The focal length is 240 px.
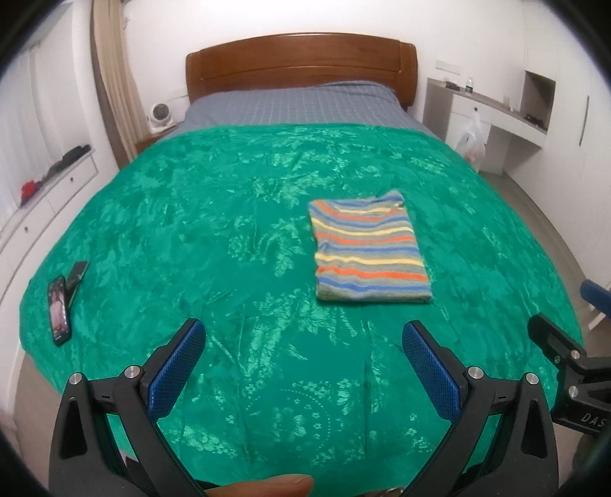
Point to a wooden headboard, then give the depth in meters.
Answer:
[301, 65], 1.277 meters

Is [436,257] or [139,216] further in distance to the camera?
[139,216]

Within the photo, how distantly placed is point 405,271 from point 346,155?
489 millimetres

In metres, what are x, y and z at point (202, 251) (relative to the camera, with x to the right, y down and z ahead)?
(-0.189, -0.004, 0.411)

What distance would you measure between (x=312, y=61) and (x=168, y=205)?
1.490 meters

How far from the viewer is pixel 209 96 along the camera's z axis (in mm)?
1352

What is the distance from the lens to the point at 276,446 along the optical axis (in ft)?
0.644

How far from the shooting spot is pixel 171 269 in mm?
382

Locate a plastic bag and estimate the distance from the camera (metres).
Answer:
(474, 142), 1.140 metres

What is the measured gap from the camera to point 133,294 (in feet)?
1.113

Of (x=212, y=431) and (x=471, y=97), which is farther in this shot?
(x=471, y=97)

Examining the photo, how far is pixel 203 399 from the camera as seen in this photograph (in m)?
0.232

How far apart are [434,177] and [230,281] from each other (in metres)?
0.605

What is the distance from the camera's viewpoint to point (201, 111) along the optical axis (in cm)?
126.3

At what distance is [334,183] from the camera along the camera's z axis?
0.560m

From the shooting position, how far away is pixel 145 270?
37.9 centimetres

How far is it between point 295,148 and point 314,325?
632mm

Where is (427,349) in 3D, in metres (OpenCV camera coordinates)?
(0.051, 0.039, 0.081)

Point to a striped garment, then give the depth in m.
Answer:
(369, 249), 0.366 m

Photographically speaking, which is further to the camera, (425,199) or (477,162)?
(477,162)

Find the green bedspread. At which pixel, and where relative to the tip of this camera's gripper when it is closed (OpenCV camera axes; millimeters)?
(228,229), offset (-148, -81, 319)
